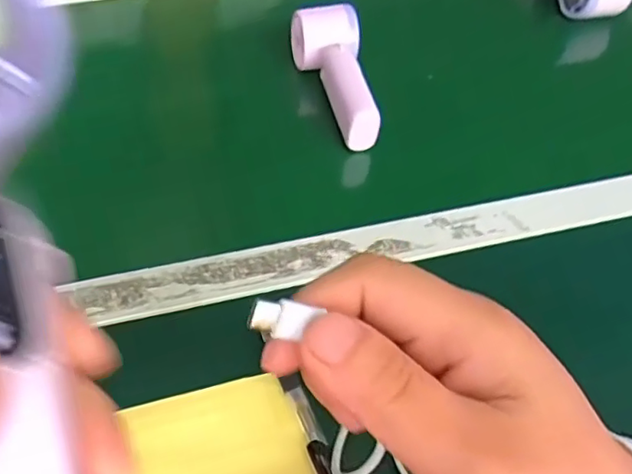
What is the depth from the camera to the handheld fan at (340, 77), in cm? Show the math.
Edges: (319, 6), (353, 151)
Physical span across the view ≈ 13.5 cm
Span in the image = sqrt((353 - 319)^2 + (151 - 6)^2) = 149 px
Focal length ≈ 580 px
Distance from the camera = focal length * physical span / span in the image = 580 * 13.5 / 149 = 52.6 cm
